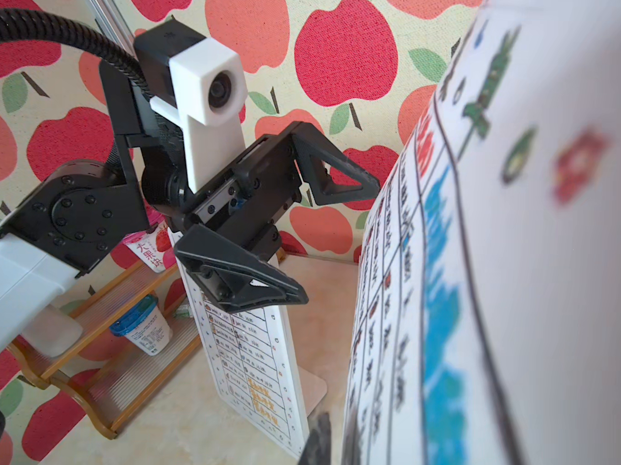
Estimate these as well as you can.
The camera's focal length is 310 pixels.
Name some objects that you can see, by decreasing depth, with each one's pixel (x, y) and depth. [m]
1. white plastic container: [144, 325]; 0.634 m
2. wooden shelf rack: [111, 396]; 0.631 m
3. white printed sign stand: [250, 355]; 0.420 m

